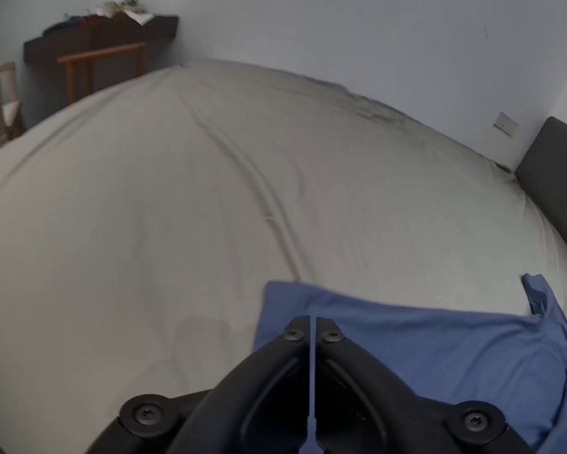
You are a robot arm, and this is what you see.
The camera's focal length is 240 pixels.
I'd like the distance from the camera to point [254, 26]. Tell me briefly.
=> That's 92 centimeters.
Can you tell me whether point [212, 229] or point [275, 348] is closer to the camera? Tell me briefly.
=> Point [275, 348], it seems.
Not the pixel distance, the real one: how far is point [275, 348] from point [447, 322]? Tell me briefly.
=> Best guess: 26 centimeters.
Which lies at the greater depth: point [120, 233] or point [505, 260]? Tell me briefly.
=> Point [505, 260].
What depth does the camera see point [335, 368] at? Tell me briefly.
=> Somewhere near 7 centimeters.
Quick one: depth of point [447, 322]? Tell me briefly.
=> Estimated at 23 centimeters.
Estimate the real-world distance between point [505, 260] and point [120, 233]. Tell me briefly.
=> My estimate is 69 centimeters.
